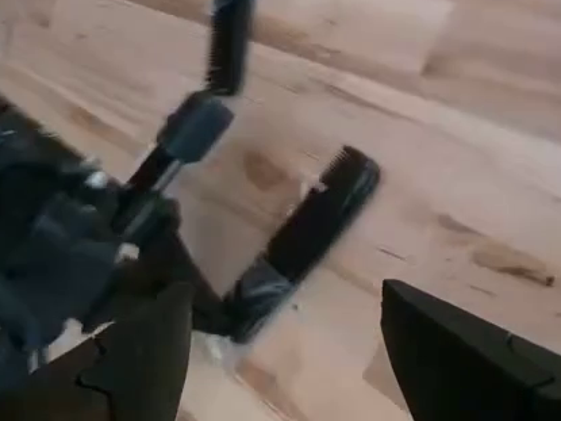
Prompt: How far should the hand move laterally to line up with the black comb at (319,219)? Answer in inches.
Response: 1.0 right

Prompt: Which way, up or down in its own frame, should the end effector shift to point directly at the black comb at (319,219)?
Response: down

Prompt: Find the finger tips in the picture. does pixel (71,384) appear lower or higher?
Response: lower

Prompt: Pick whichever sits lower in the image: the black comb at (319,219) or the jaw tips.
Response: the jaw tips

